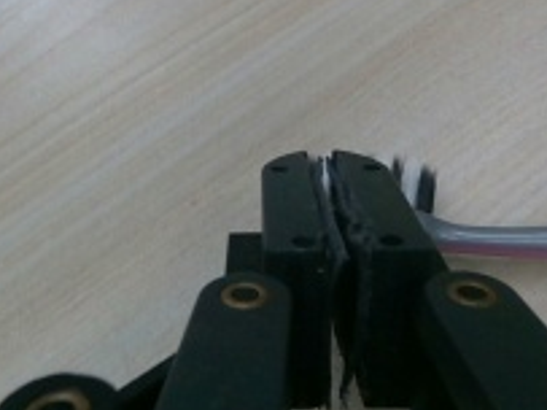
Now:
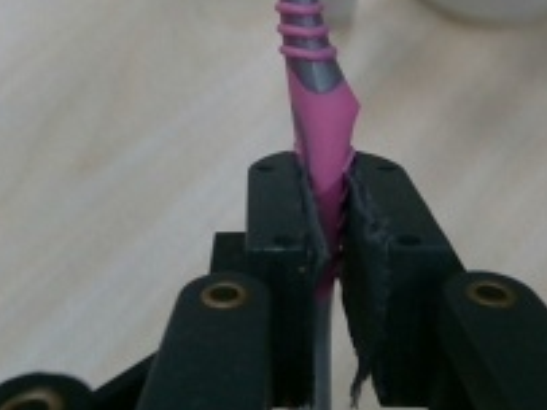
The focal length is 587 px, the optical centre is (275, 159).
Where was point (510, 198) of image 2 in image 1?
out of view
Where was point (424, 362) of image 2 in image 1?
on the gripper
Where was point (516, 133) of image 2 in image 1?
out of view
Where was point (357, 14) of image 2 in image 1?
out of view
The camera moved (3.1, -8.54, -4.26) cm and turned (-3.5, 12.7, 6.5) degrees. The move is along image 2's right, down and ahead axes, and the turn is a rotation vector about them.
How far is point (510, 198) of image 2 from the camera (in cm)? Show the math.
In image 1: out of view, so can't triangulate
Depth by eye ≈ 19.6 cm
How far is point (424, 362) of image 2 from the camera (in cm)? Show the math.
In image 1: it moves with the camera, so can't triangulate
Depth by eye ≈ 7.7 cm
